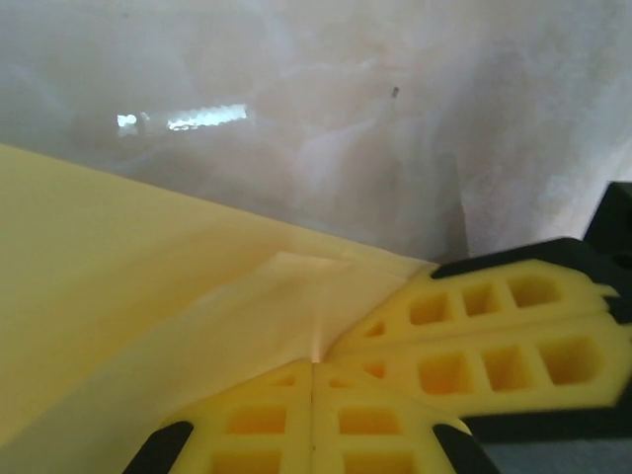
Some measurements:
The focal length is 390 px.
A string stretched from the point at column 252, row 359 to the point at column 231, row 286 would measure 1.8 cm.
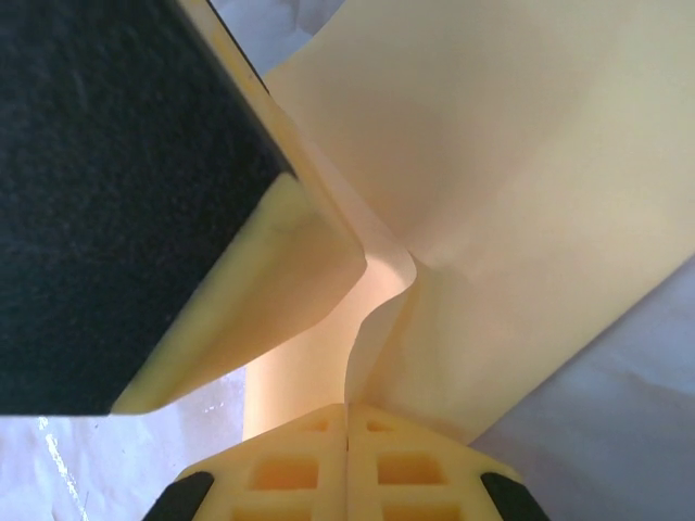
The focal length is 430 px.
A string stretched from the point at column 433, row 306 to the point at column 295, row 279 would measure 4.3 cm.
